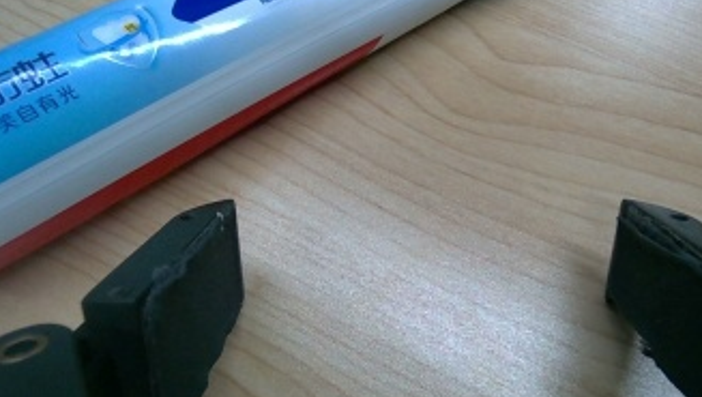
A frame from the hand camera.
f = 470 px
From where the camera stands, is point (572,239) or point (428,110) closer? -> point (572,239)
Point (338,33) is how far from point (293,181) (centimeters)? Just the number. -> 3.9
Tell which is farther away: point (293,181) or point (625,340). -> point (293,181)
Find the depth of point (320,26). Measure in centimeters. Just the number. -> 11.4
